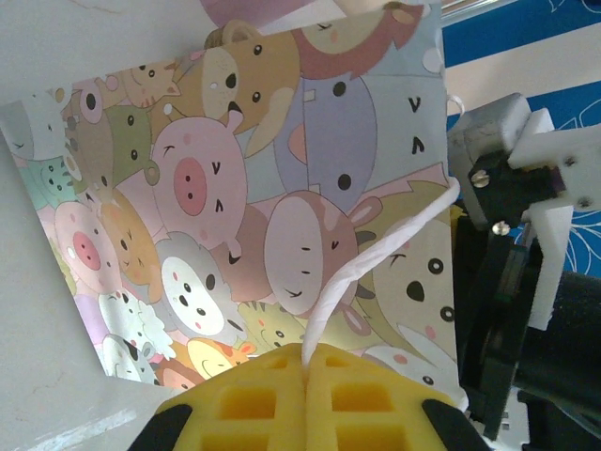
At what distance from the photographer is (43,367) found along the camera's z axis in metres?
0.262

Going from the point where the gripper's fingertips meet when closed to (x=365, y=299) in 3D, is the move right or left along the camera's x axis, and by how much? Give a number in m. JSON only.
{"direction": "right", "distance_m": 0.020}

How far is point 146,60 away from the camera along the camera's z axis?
360mm

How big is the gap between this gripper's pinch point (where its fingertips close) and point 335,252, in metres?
0.041

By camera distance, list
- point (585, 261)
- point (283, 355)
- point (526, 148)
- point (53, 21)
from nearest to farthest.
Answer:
point (283, 355)
point (526, 148)
point (53, 21)
point (585, 261)

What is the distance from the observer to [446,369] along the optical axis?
0.392 feet

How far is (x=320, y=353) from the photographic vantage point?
3.29 inches

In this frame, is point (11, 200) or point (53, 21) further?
point (53, 21)

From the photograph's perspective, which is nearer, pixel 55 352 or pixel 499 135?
pixel 499 135

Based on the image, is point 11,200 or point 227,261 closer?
point 227,261

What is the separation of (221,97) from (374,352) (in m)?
0.106

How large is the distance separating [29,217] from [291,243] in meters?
0.233

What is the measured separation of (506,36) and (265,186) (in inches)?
34.22

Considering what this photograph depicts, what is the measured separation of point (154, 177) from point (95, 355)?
8.07 inches

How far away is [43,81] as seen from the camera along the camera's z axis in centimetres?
27.9

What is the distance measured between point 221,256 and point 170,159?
0.046 m

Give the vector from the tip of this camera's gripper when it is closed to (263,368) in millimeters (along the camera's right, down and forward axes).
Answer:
(-9, -5, -17)

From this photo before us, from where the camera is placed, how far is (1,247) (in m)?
0.247

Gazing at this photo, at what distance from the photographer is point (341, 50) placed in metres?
0.106

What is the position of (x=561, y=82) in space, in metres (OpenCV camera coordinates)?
(0.512, -0.281, 0.719)

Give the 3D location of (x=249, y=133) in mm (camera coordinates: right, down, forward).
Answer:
(-18, -32, 130)

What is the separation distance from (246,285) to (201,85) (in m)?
0.080

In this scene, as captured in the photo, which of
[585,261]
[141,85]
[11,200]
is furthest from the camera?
[585,261]

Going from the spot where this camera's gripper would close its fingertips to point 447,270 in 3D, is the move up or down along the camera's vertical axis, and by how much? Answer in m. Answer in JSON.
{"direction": "up", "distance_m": 0.022}

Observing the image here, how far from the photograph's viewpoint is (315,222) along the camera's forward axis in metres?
0.125

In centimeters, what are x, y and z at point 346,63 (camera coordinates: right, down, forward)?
(1.3, -4.7, 10.7)

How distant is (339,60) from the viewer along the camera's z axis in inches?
4.23
